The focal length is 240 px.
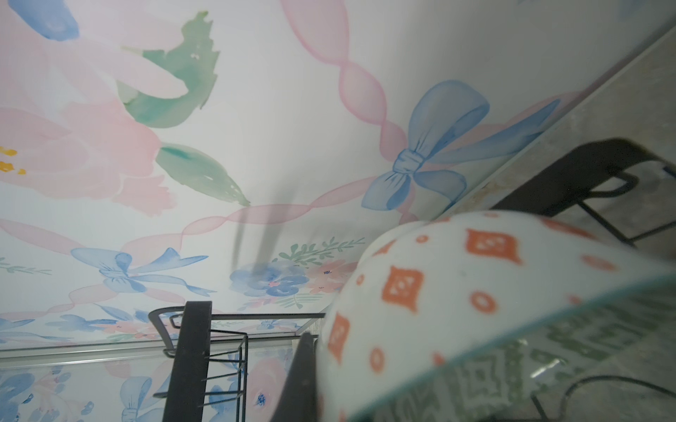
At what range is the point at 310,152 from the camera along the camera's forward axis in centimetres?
20.4

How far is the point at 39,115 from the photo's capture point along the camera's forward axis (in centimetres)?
15.8

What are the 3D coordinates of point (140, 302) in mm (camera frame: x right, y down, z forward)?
(-323, 154, 428)

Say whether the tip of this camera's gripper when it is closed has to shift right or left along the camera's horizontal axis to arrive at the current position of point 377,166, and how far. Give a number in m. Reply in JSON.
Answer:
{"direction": "right", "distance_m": 0.056}

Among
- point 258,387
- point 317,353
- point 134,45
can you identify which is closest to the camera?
point 317,353

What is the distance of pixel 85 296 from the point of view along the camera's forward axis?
1.262ft

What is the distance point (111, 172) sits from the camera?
7.89 inches

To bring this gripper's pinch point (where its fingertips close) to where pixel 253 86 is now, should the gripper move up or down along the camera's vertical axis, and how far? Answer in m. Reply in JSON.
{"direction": "up", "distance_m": 0.128}

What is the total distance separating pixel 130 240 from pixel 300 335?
1.743ft

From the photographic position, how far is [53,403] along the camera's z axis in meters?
0.518

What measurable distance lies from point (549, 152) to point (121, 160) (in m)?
0.342

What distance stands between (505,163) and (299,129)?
206mm

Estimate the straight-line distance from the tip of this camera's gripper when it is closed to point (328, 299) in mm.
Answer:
442

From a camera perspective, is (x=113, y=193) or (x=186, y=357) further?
(x=113, y=193)

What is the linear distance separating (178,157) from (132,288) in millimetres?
305

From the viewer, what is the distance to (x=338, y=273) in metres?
0.414

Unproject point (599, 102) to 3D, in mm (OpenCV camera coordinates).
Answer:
(190, -69, 161)

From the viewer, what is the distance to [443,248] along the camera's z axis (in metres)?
0.062

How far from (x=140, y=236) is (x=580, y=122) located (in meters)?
0.418

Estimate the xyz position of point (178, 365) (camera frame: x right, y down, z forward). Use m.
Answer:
(-0.091, 0.093, 0.153)

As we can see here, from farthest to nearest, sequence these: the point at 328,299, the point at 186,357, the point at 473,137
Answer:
the point at 328,299, the point at 473,137, the point at 186,357

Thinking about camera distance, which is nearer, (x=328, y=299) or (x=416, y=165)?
(x=416, y=165)

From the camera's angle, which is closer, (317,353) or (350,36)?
(317,353)

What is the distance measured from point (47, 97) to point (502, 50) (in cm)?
29.4

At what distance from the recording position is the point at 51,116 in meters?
0.159

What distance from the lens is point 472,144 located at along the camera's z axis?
21.3 centimetres

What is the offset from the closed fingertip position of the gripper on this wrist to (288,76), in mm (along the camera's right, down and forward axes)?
(-19, -133, 60)
